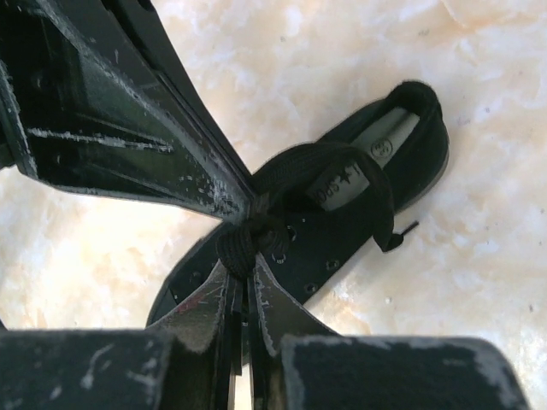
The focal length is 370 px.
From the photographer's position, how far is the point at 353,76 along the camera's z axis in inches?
10.37

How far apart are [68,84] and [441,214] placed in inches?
8.35

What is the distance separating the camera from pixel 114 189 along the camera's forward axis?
0.449 ft

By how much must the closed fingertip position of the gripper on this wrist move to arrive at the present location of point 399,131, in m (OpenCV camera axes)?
(0.081, -0.062, 0.060)

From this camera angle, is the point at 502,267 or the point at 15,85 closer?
the point at 15,85

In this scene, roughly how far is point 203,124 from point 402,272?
0.171 m

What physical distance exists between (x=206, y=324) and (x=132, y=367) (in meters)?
0.047

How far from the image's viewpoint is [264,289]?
0.101m

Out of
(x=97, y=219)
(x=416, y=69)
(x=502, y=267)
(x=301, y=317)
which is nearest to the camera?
(x=301, y=317)

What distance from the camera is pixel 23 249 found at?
392 millimetres

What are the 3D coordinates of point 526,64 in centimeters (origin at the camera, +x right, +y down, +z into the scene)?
(14.8, -8.2, 22.3)

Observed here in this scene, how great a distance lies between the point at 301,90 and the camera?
27.8 centimetres

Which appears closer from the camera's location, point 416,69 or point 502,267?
point 502,267

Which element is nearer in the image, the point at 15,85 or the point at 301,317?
the point at 301,317

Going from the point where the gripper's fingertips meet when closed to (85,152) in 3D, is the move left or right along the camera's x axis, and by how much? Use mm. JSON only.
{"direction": "left", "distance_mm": 59}

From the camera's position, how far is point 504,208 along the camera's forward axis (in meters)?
0.221

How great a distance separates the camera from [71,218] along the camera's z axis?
36.5 cm

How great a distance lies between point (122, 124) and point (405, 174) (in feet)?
0.486

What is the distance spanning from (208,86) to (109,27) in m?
0.211

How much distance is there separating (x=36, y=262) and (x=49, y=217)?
0.171 ft

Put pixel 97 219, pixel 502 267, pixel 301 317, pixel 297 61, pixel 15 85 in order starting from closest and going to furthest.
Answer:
pixel 301 317 → pixel 15 85 → pixel 502 267 → pixel 297 61 → pixel 97 219

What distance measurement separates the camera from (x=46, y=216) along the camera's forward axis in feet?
1.249

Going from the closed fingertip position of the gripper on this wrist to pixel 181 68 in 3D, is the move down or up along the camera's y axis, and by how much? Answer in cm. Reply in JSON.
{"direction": "up", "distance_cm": 6.9}

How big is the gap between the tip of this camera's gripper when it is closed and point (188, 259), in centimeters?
10.3

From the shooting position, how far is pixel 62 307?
1.181 feet

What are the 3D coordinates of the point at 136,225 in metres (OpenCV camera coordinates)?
(-0.125, 0.018, 0.330)

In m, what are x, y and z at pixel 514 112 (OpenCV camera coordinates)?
(0.142, -0.055, 0.224)
